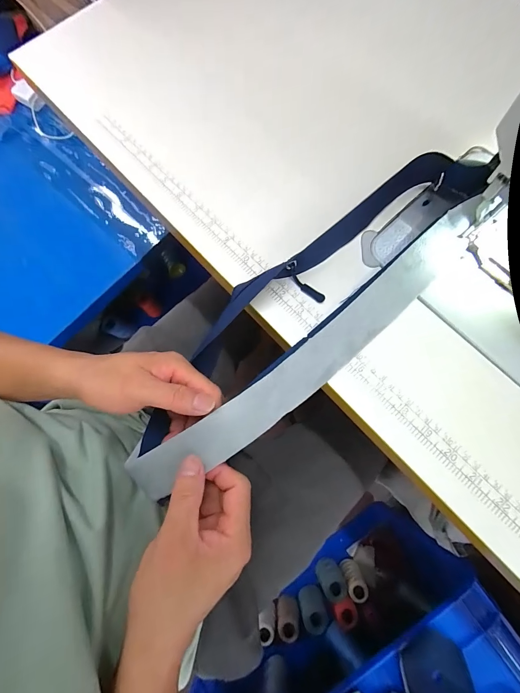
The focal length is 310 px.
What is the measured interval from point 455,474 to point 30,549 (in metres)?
0.321

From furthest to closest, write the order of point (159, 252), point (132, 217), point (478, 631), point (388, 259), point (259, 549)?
1. point (159, 252)
2. point (132, 217)
3. point (478, 631)
4. point (259, 549)
5. point (388, 259)

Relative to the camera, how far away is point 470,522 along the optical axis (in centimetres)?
24.3

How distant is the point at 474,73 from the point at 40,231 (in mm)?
875

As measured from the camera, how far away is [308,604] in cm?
77.3

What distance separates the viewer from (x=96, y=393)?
9.42 inches

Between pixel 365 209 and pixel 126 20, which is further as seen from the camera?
pixel 126 20

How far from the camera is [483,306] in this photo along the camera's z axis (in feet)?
0.965

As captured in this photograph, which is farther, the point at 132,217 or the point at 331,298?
the point at 132,217

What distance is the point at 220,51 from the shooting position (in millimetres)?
540

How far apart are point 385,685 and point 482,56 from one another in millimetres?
963

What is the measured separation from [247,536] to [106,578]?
123 mm

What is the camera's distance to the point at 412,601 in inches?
29.45

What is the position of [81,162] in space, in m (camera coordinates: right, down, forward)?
(-0.376, -0.386, 0.643)

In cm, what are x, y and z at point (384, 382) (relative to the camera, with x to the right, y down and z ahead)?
(11.2, 3.2, 27.6)

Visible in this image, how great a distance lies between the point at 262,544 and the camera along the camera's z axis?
0.367 metres

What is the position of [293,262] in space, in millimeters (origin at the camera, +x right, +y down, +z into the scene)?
(31, -78, 283)

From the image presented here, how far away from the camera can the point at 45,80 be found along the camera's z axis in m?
0.474

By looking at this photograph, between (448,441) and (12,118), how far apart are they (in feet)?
3.382

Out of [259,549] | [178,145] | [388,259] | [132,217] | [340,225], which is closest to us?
[340,225]

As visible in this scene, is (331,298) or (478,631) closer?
(331,298)

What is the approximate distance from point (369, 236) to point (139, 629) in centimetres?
36.9

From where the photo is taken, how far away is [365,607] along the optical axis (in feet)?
2.599
